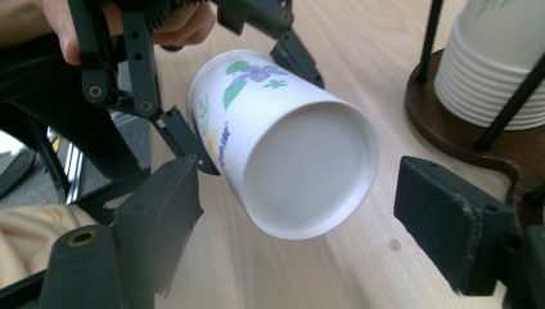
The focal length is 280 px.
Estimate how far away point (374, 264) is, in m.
0.158
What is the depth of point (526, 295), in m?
0.058
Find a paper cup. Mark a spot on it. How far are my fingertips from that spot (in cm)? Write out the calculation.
Where the fingertips would meet: at (294, 170), depth: about 11.2 cm
Paper cup: at (288, 138), depth: about 9.0 cm
Forward = object depth - fingertip depth = 9.0 - 11.2 = -2.2 cm
Right of the fingertips: about -0.3 cm
Down from the fingertips: about -1.2 cm
Total distance = sqrt(forward^2 + right^2 + down^2) = sqrt((-2.2)^2 + (-0.3)^2 + (-1.2)^2) = 2.5 cm
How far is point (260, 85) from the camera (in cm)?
10.2
